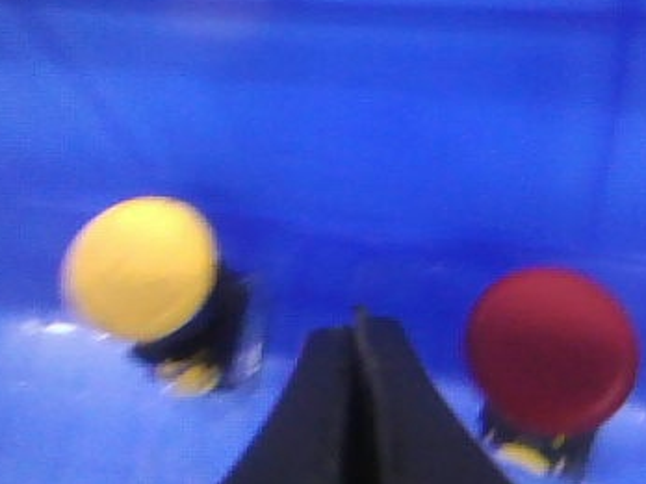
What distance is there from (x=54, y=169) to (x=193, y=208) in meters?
0.05

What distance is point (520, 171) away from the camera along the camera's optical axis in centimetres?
24.3

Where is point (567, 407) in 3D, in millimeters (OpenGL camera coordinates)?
(54, -36, -207)

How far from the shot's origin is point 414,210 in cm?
27.7

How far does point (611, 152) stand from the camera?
227mm

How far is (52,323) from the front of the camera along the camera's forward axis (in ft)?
1.04

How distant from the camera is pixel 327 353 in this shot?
105mm

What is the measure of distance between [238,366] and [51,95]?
0.10 metres

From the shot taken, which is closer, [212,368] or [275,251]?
[212,368]

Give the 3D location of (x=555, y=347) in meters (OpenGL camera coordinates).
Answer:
(0.053, -0.024, -0.211)

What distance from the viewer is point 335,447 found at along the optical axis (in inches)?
3.40

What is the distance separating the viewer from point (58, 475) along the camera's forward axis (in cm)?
29.8

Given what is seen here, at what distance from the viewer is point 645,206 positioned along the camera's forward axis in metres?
0.25

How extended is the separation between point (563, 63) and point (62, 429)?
0.652 ft

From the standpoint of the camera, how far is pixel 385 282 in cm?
30.1

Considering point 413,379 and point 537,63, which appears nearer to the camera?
point 413,379

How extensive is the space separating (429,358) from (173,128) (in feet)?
0.35

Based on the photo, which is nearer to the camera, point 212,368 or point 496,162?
point 496,162

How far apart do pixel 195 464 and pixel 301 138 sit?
0.11 m

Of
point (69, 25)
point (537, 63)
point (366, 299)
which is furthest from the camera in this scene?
point (366, 299)

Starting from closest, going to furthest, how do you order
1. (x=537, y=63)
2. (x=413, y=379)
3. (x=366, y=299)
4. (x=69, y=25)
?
(x=413, y=379)
(x=537, y=63)
(x=69, y=25)
(x=366, y=299)

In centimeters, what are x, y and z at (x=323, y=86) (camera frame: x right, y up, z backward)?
(0.0, 3.8, -22.2)

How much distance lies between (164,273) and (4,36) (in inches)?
2.84
